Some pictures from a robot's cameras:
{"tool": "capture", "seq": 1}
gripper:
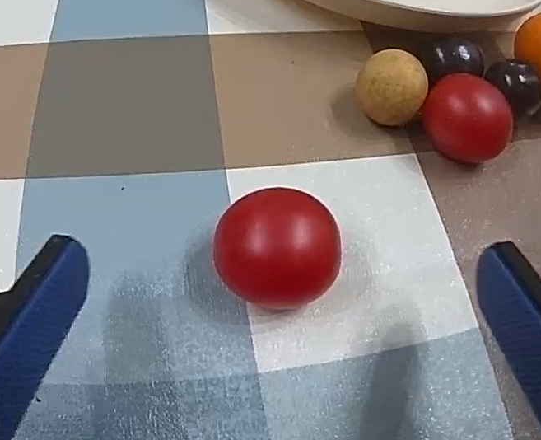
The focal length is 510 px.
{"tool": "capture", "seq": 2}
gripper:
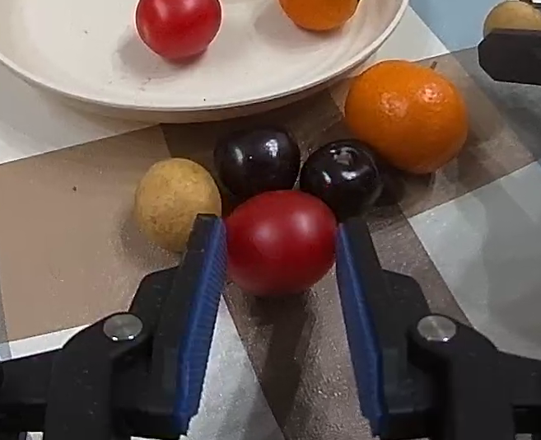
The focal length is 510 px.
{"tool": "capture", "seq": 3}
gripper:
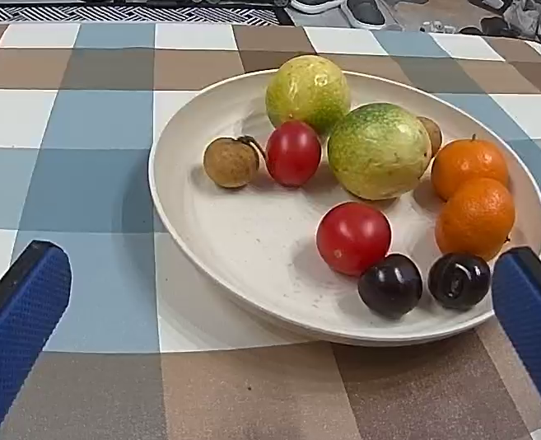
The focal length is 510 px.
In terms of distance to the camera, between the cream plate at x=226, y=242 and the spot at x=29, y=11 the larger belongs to the spot at x=29, y=11.
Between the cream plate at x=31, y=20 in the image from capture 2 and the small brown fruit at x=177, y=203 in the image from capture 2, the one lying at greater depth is the cream plate.
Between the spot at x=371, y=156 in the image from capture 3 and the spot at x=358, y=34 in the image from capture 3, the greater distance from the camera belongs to the spot at x=358, y=34 in the image from capture 3.
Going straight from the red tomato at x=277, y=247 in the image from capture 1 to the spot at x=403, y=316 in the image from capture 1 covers 2.1 inches.
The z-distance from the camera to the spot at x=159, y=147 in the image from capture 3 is 10.4 inches.
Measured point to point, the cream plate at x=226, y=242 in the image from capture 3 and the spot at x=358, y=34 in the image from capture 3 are 12.4 inches apart.
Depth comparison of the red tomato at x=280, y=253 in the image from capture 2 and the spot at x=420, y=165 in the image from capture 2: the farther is the spot at x=420, y=165 in the image from capture 2.
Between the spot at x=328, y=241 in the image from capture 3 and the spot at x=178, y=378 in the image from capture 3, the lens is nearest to the spot at x=178, y=378 in the image from capture 3.
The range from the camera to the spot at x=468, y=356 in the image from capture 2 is 3.0 inches.
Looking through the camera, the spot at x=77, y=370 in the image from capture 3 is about 7.7 inches away.
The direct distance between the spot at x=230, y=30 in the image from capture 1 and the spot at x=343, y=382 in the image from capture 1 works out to 6.2 inches.
